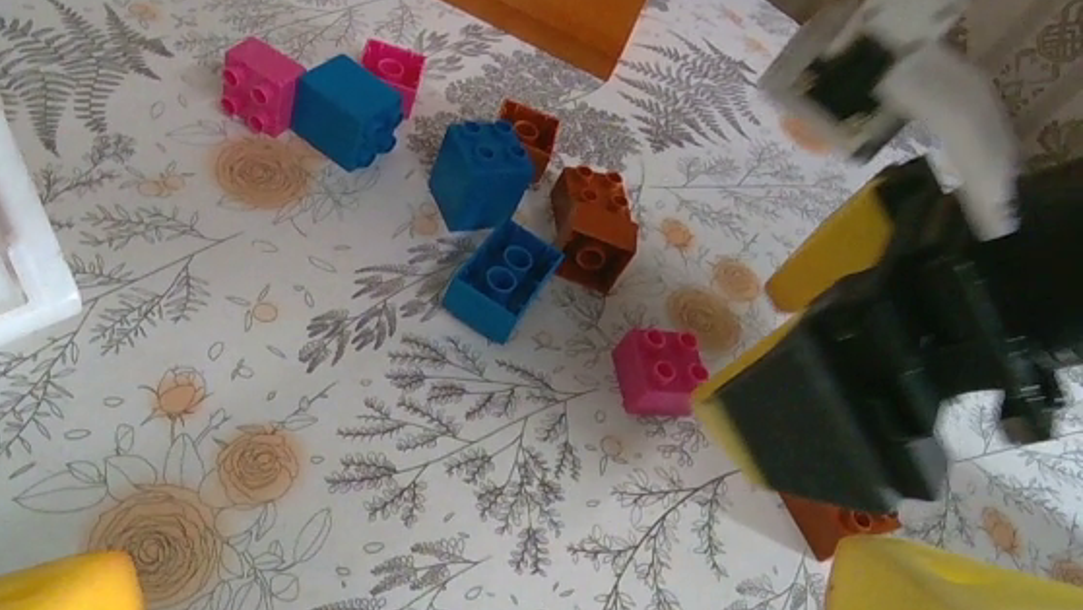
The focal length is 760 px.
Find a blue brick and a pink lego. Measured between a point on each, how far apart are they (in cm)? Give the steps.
Blue brick: pixel (348, 111), depth ≈ 33.6 cm
Pink lego: pixel (658, 364), depth ≈ 31.1 cm
Difference across the image ≈ 17.2 cm
Depth difference = 33.6 - 31.1 = 2.5 cm
Straight-line distance = √(difference across the image² + depth difference²) = √(17.2² + 2.5²) = 17.4 cm
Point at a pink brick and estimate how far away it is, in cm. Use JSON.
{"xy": [398, 67], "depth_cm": 38.2}
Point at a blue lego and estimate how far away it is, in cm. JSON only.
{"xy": [482, 177], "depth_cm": 32.9}
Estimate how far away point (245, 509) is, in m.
0.249
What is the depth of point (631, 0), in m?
0.509
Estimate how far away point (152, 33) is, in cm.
37.5
